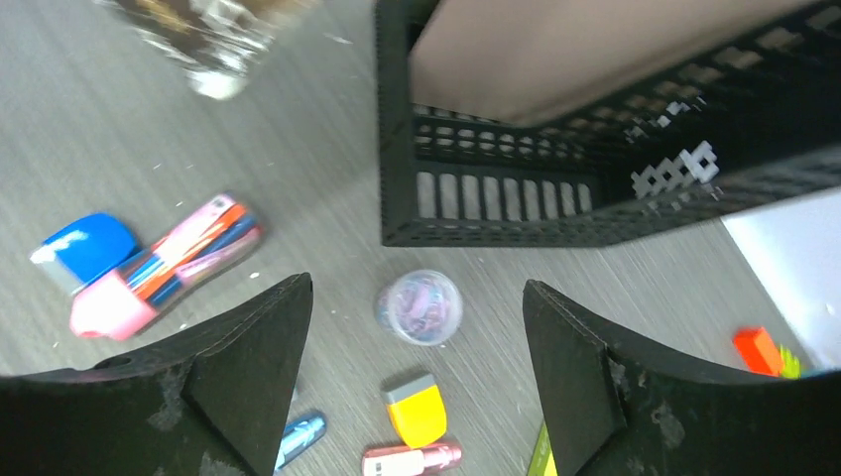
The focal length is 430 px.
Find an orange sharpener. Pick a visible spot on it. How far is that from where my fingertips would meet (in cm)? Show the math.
Where the fingertips would meet: at (413, 287), depth ~ 14.9 cm
Orange sharpener: at (758, 349), depth ~ 49.6 cm
Forward = object depth - fingertip depth = 49.6 - 14.9 = 34.7 cm
Right of the fingertips ~ 39.5 cm
Down from the fingertips ~ 11.2 cm
Total distance = sqrt(forward**2 + right**2 + down**2) = sqrt(34.7**2 + 39.5**2 + 11.2**2) = 53.8 cm
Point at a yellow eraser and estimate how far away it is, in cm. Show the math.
Location: (413, 401)
Edge pixels: (405, 383), (431, 443)
Apparent span = sqrt((431 - 405)**2 + (443 - 383)**2) = 65 px
True span ~ 5.2 cm
Distance = focal length * true span / apparent span = 430 * 5.2 / 65 = 34.4 cm
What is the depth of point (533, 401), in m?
0.409
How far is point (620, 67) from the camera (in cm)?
31.9
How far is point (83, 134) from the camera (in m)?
0.325
